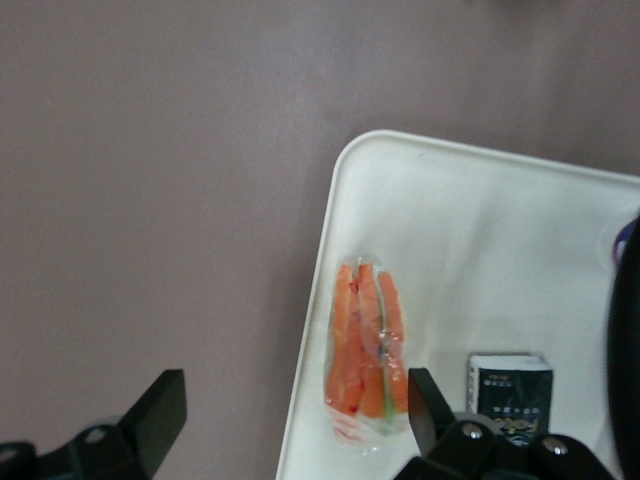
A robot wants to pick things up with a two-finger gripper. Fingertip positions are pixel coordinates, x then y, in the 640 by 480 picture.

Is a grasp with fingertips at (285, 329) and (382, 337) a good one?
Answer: No

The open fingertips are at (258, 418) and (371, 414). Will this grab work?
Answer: No

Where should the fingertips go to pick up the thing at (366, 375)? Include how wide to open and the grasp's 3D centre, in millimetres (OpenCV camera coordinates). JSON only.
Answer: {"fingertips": [[299, 356], [428, 371]], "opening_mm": 79, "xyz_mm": [24, 76, 236]}

